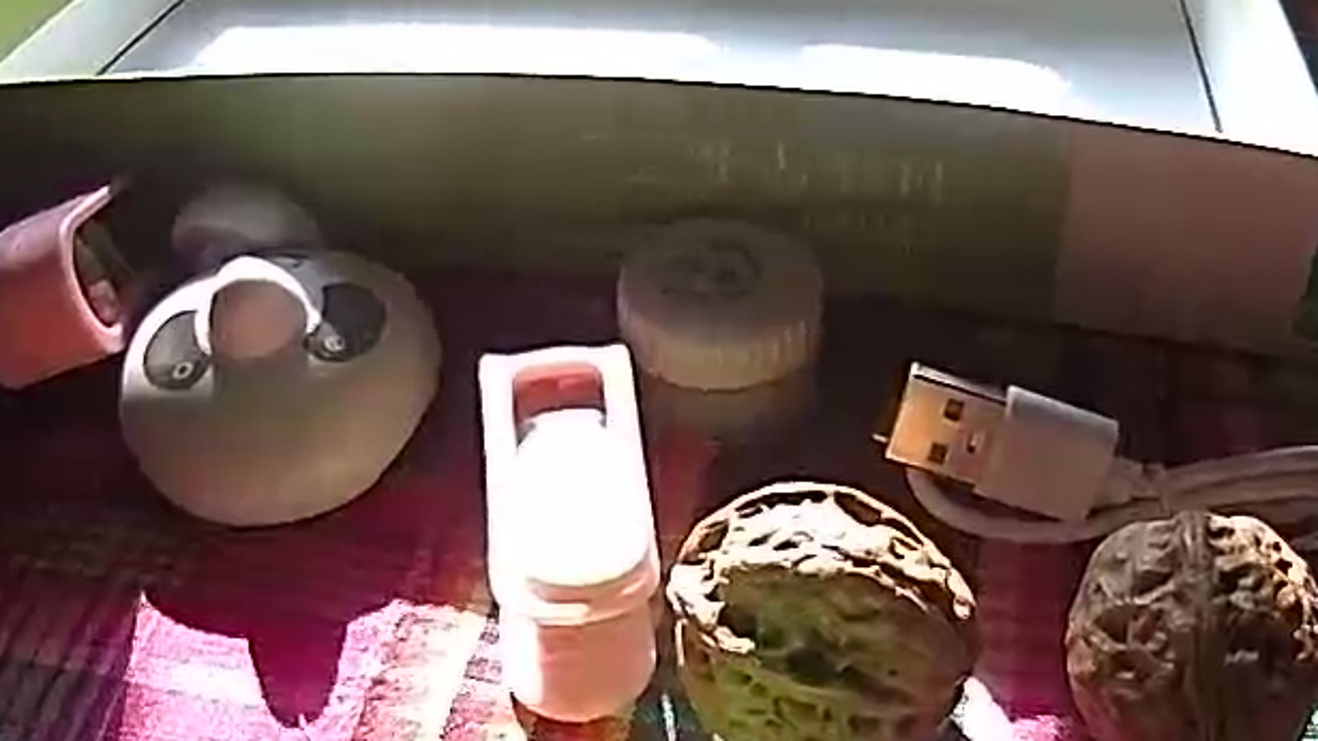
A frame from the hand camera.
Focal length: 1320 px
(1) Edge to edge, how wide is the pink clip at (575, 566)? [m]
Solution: Maybe 0.017 meters.
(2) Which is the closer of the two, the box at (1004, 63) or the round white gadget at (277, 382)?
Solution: I'd say the round white gadget.
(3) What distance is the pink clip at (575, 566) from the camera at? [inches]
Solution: Approximately 5.2 inches.
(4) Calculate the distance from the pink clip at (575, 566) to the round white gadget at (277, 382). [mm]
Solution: About 57 millimeters.
